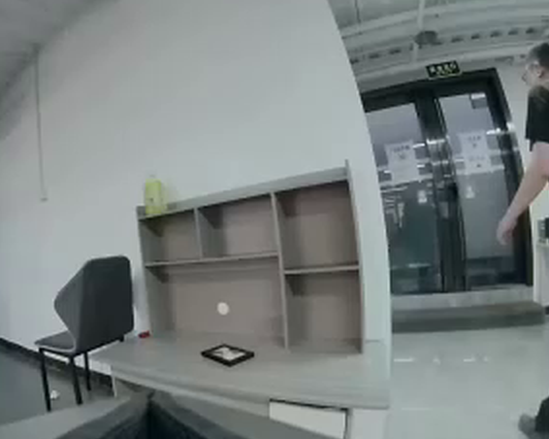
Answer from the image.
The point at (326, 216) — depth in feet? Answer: approx. 3.7 ft
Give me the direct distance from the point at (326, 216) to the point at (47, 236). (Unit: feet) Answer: approx. 5.9 ft
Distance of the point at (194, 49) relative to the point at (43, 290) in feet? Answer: approx. 6.2 ft
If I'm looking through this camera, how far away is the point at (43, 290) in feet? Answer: approx. 5.3 ft
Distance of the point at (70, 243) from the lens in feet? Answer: approx. 5.0 ft
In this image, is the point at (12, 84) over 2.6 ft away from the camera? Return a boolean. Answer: true
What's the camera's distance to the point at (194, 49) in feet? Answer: approx. 4.2 ft
